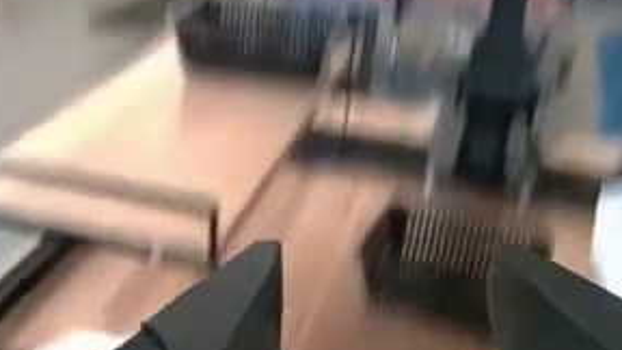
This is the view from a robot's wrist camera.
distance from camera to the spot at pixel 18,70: 328.0 centimetres
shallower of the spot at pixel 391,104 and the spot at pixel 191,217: the spot at pixel 191,217
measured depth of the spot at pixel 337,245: 70.0 centimetres
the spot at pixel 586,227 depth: 75.2 centimetres
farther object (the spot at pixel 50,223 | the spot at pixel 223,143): the spot at pixel 223,143
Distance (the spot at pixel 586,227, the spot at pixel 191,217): 50.1 centimetres
